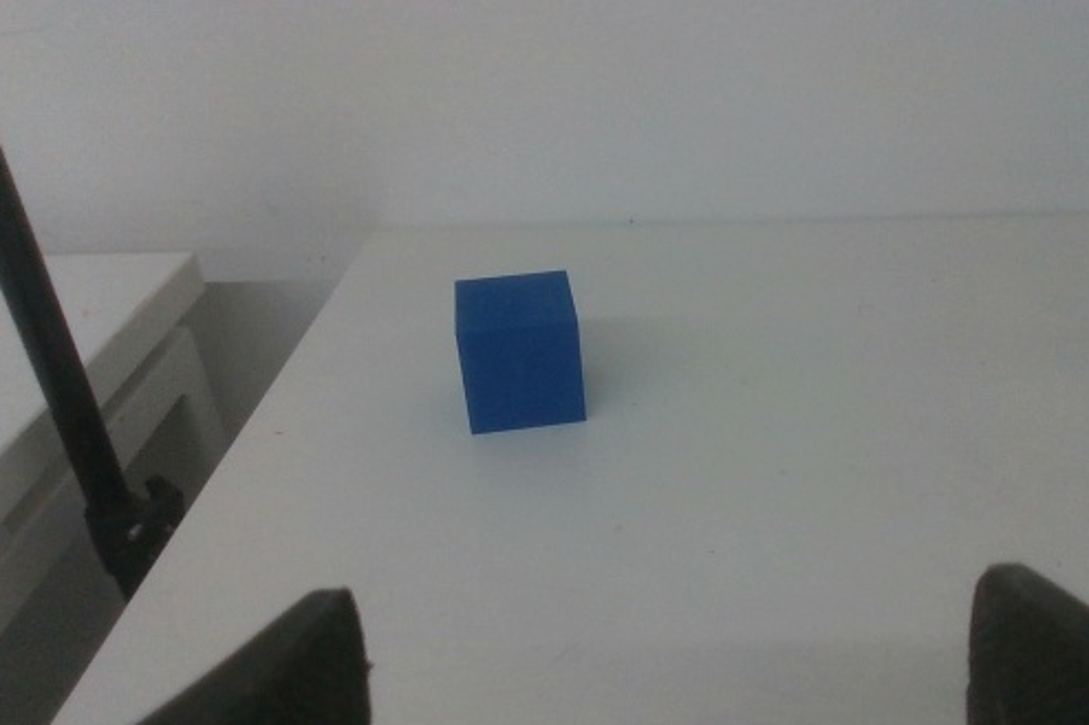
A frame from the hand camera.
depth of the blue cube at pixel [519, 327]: 42.0 centimeters
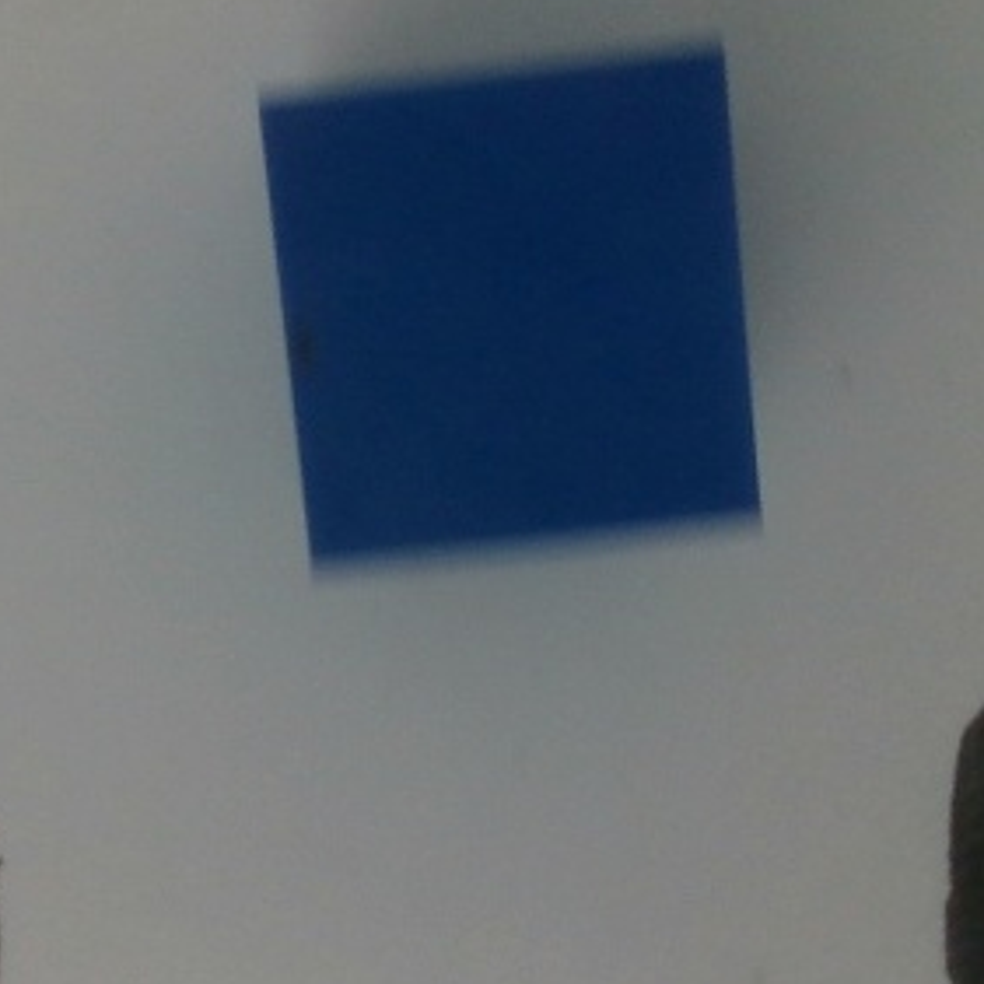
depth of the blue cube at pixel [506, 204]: 16.9 centimeters
